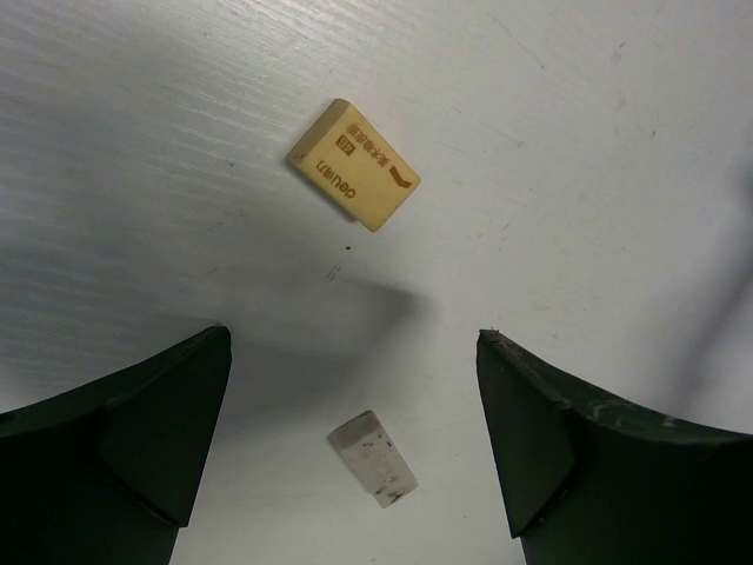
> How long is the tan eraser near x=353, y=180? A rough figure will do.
3 centimeters
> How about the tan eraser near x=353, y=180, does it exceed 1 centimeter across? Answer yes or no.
Yes
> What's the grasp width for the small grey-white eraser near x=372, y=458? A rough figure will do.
2 centimeters
